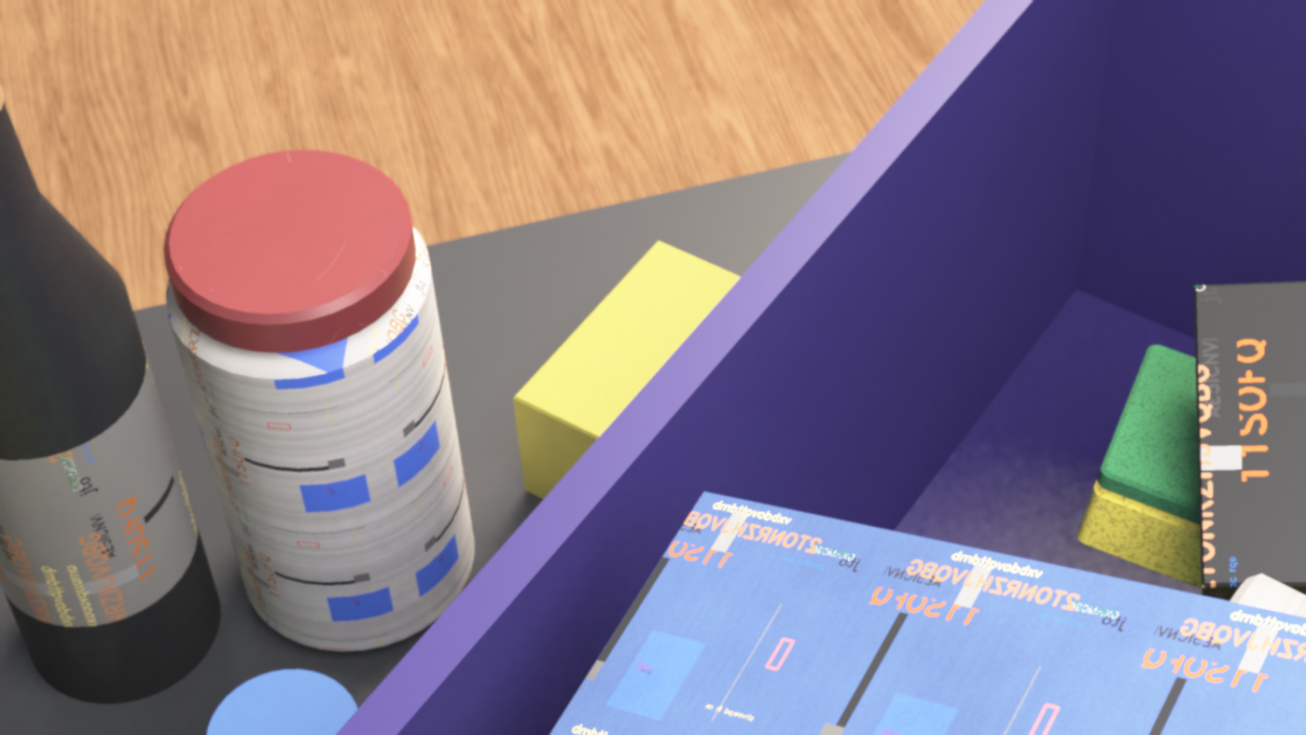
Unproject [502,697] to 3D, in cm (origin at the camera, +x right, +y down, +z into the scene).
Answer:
(-3.4, 7.5, 53.7)

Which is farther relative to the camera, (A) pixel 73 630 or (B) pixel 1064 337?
(B) pixel 1064 337

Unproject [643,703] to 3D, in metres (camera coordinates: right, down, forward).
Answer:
(-0.002, 0.070, 0.486)

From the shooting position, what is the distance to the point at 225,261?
2.055 feet

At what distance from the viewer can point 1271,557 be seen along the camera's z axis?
0.571 meters

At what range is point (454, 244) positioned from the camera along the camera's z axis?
841 millimetres

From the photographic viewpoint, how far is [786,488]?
642mm

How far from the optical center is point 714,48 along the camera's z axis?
1834 mm

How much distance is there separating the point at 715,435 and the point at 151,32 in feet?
4.558

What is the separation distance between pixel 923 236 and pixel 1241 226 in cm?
14.3

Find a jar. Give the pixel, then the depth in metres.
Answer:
(322,395), 0.631 metres

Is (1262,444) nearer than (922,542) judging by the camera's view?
No

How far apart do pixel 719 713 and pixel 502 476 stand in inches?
11.81

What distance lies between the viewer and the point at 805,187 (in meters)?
0.853

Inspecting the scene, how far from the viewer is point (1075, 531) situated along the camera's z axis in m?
0.738

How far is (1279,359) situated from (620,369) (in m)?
0.221

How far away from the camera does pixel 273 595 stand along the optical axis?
2.313ft
